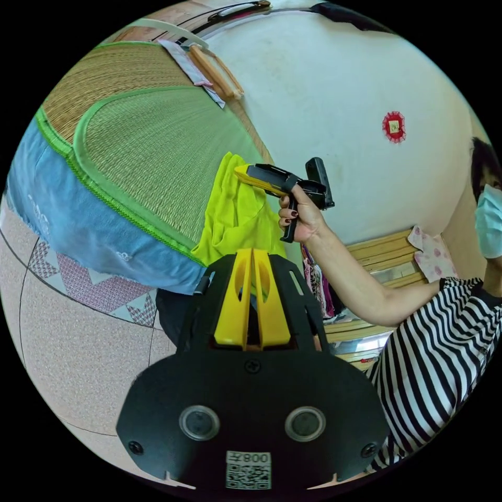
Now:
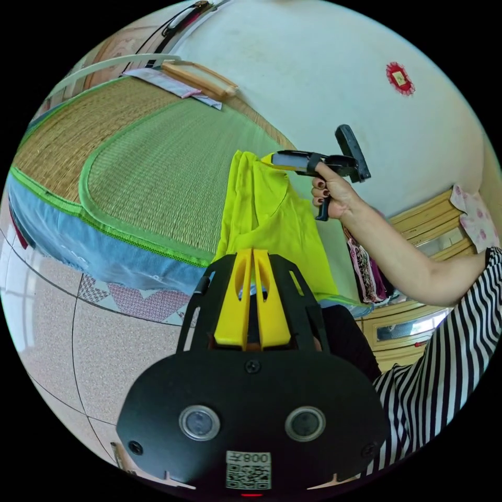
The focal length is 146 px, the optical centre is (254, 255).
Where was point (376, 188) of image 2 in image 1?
[337, 217]
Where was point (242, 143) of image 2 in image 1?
[233, 146]
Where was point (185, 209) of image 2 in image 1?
[173, 189]
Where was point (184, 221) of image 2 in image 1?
[171, 201]
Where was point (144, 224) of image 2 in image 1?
[130, 189]
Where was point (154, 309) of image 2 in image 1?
[102, 298]
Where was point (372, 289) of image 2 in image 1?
[322, 306]
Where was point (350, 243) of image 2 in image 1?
[306, 262]
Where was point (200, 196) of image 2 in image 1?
[189, 182]
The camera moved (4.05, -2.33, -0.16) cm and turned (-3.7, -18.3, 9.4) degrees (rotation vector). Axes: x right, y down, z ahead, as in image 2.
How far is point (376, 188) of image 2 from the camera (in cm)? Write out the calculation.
In image 1: (337, 217)
Lens distortion: too large to triangulate
Estimated depth ≈ 114.8 cm
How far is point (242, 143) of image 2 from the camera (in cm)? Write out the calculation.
In image 1: (233, 146)
Lens distortion: too large to triangulate
Estimated depth ≈ 45.8 cm
